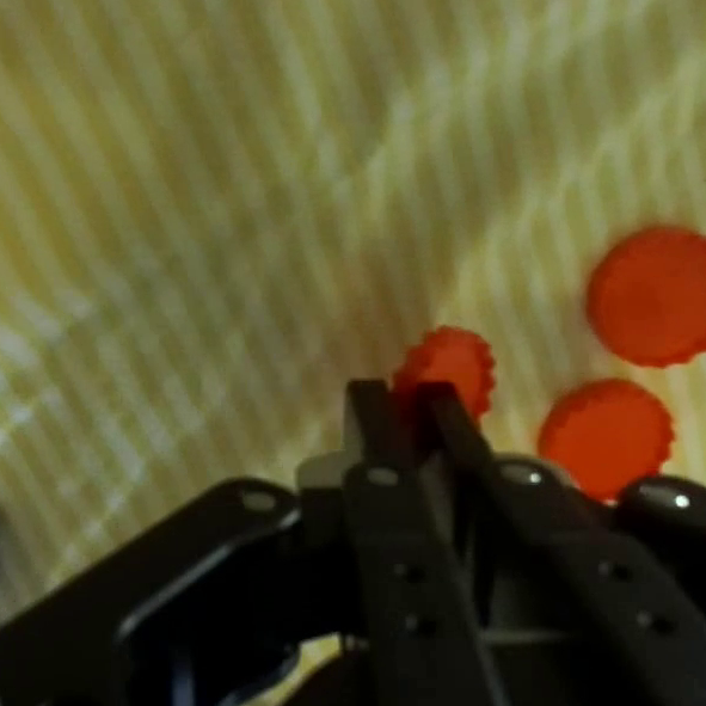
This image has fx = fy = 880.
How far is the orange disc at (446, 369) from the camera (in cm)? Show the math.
True size ≈ 1.8 cm
Edge pixels: (405, 358), (495, 382)
Size in the image = √((495 - 405)² + (382 - 358)²) = 93 px
Distance = focal length × true size / size in the image = 880 × 1.8 / 93 = 17.0 cm
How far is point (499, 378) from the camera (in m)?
0.20
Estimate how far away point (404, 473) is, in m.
0.13
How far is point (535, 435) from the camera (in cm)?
21.2
